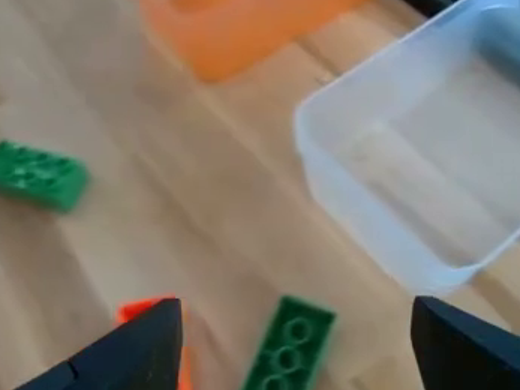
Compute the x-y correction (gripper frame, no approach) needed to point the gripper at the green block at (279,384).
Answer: 1 mm right; 101 mm down
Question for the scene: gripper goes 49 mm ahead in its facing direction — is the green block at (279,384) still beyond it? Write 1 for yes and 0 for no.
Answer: 1
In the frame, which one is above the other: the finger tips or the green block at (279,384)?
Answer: the finger tips
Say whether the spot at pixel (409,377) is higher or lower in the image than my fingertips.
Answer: lower
